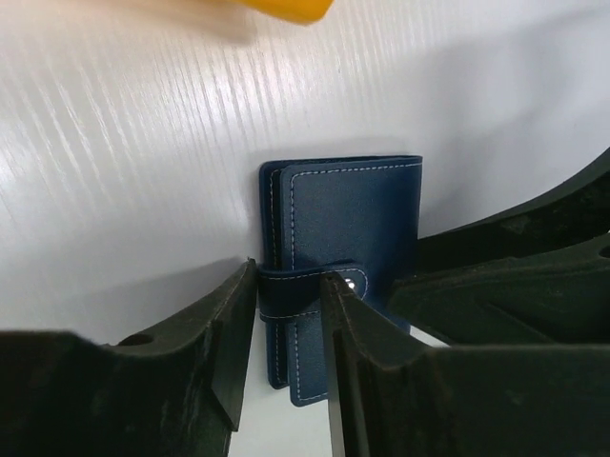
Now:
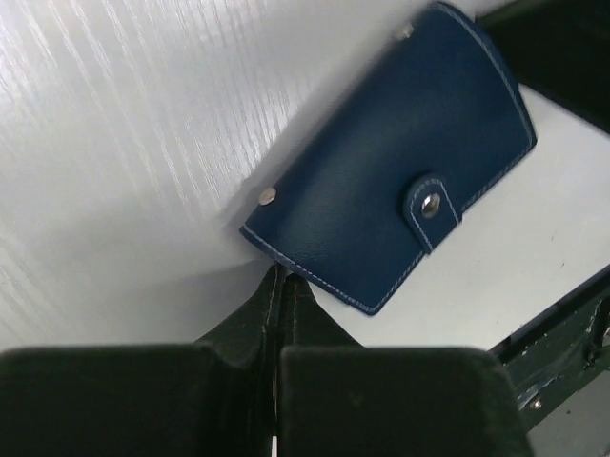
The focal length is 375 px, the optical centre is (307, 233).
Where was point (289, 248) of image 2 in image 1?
moved
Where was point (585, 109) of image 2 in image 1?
moved
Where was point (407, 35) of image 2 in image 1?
moved
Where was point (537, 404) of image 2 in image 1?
out of view
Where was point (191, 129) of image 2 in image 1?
out of view
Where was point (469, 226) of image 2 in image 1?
out of view
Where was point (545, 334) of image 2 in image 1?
out of view
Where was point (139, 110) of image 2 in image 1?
out of view
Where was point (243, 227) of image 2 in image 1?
moved
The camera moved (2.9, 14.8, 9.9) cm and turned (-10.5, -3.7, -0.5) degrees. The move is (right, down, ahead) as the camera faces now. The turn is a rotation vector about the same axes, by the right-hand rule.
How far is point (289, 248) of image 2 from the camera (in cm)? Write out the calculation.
Same point in image 1: it moved, so can't triangulate
Estimated depth ~ 12.3 cm
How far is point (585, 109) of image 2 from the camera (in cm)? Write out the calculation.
Same point in image 1: it moved, so can't triangulate
Estimated depth ~ 11.7 cm
